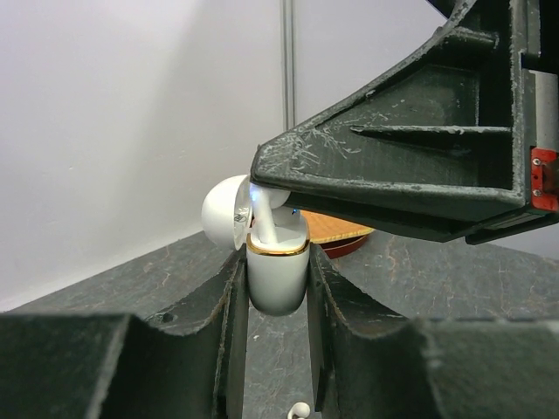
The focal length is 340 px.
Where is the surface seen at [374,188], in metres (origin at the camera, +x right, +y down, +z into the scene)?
(0.028, -0.007, 0.108)

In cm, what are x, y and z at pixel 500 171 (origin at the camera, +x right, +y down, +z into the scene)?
(6.7, -1.2, 10.6)

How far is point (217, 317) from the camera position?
0.250ft

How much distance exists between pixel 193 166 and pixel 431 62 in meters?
0.723

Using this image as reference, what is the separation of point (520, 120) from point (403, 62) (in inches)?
1.67

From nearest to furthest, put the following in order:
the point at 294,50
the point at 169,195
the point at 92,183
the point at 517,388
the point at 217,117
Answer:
the point at 517,388, the point at 92,183, the point at 169,195, the point at 217,117, the point at 294,50

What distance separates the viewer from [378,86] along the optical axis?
120 mm

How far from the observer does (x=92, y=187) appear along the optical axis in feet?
2.078

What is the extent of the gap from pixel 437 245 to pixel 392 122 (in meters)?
0.654

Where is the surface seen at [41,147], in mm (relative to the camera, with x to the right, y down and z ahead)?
(-401, -105, 559)

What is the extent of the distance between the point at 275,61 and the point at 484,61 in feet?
2.890

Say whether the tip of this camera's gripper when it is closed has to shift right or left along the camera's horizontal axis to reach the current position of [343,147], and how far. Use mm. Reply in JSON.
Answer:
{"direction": "right", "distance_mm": 22}

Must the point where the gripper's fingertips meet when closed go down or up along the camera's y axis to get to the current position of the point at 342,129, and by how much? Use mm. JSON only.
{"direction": "up", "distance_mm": 47}

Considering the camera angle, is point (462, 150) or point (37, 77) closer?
point (462, 150)

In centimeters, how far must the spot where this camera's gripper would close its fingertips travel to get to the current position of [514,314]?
50.3

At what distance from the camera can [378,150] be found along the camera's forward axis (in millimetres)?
116

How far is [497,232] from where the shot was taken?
0.418ft

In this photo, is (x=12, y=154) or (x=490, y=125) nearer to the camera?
(x=490, y=125)

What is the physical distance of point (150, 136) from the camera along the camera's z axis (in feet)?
2.300

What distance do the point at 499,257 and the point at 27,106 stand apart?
865 mm

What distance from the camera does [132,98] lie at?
65.5 cm

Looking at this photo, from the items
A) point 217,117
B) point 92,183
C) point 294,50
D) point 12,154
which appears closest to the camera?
point 12,154

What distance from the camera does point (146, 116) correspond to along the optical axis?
2.245ft

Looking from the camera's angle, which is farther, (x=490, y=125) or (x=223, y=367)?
(x=490, y=125)

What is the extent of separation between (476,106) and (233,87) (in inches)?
30.90

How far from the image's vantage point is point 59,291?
0.585m

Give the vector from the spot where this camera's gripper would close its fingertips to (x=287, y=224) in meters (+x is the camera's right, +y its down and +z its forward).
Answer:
(0.003, -0.013, -0.023)
